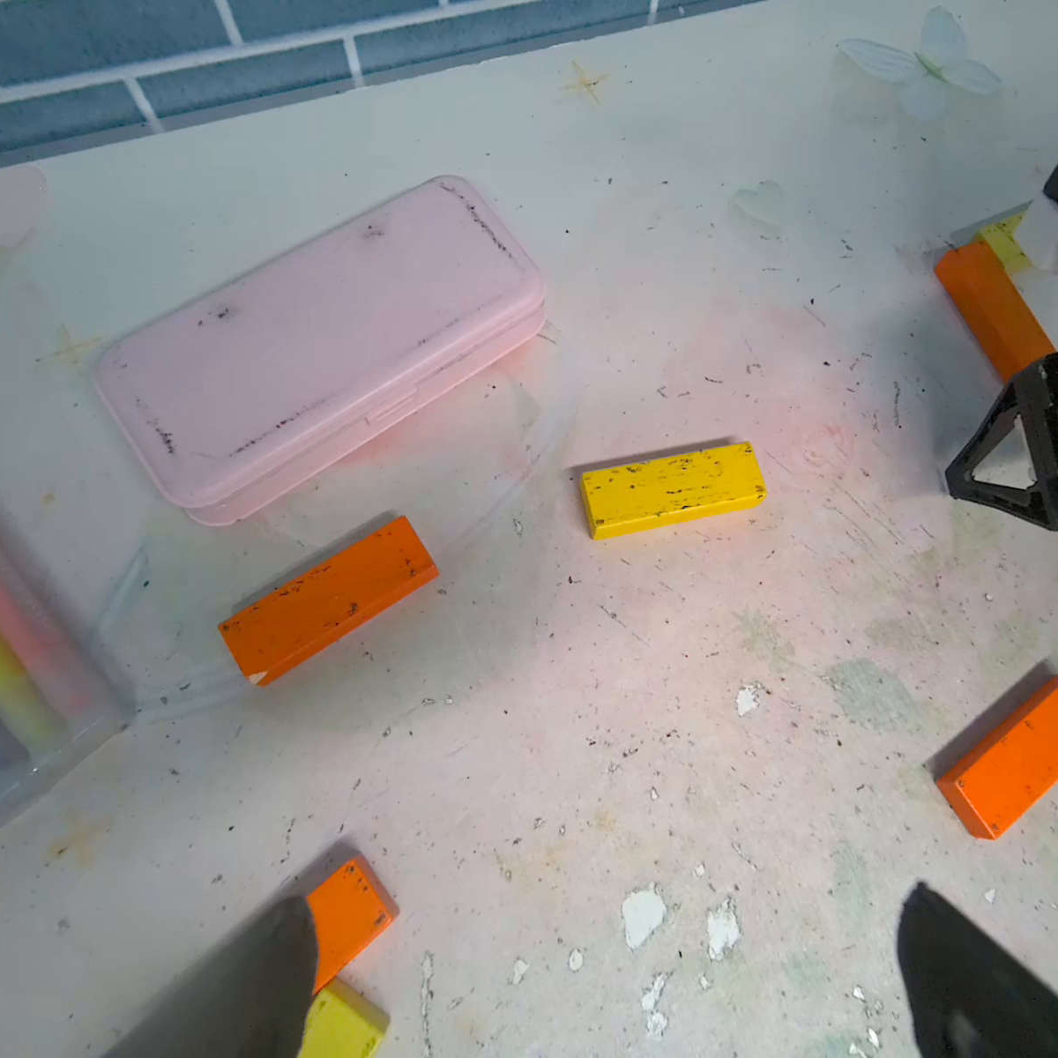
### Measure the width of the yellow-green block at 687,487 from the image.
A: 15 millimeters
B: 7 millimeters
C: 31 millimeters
C

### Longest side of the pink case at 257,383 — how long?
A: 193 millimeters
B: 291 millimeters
A

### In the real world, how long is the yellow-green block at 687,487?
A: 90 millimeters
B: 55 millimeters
A

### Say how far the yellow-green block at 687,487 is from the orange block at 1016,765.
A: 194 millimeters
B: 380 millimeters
A

